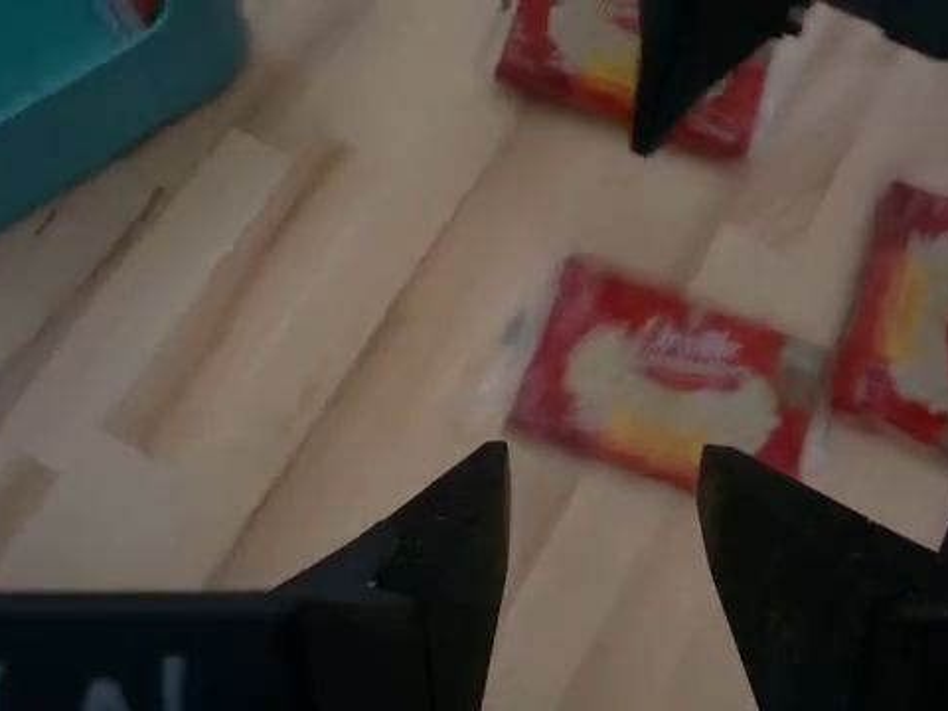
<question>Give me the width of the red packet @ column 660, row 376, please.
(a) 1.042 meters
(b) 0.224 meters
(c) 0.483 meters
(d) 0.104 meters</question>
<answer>(d) 0.104 meters</answer>
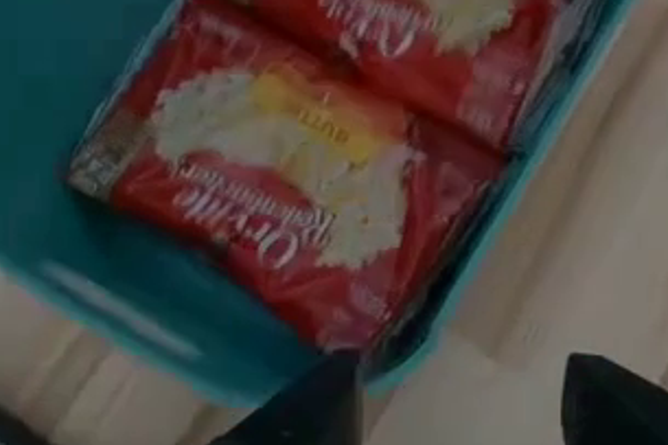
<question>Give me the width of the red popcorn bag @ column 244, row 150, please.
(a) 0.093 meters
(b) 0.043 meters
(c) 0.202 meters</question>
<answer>(a) 0.093 meters</answer>
